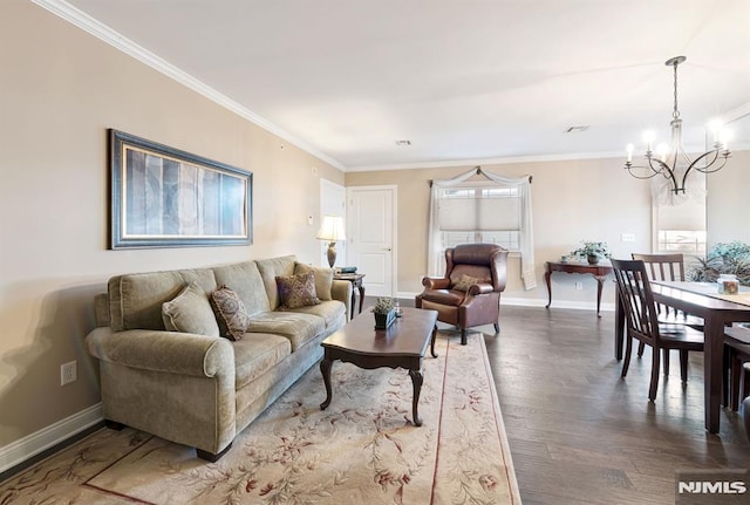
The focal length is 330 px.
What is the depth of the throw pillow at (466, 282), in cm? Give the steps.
Opposite edges: (453, 289), (482, 279)
True size ≈ 37.8 cm
Size in pixels = √((482 − 453)² + (289 − 279)²) = 31 px
Distance = focal length × true size ÷ size in pixels = 330 × 37.8 ÷ 31 = 402.4 cm
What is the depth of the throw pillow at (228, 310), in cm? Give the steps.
Opposite edges: (221, 286), (239, 340)
True size ≈ 39.2 cm
Size in pixels = √((239 − 221)² + (340 − 286)²) = 57 px
Distance = focal length × true size ÷ size in pixels = 330 × 39.2 ÷ 57 = 226.9 cm
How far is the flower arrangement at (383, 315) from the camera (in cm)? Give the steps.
Opposite edges: (385, 296), (384, 330)
True size ≈ 25.0 cm
Size in pixels = √((385 − 384)² + (330 − 296)²) = 34 px
Distance = focal length × true size ÷ size in pixels = 330 × 25.0 ÷ 34 = 242.6 cm
